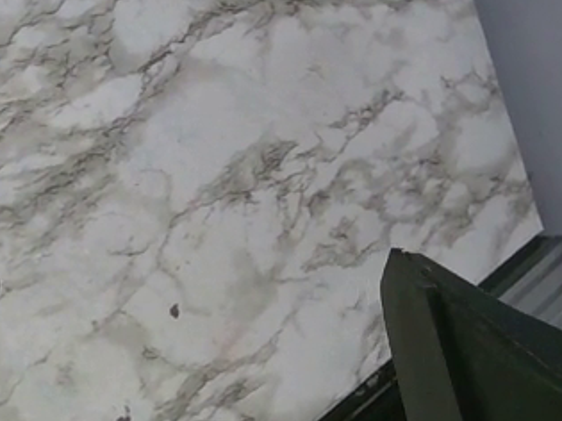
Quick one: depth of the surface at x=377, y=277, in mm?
619
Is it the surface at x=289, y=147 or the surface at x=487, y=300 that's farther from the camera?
surface at x=289, y=147
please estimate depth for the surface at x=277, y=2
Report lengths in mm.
561
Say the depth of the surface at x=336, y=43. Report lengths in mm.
601
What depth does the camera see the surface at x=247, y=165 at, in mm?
532
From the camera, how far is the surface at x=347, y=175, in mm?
601
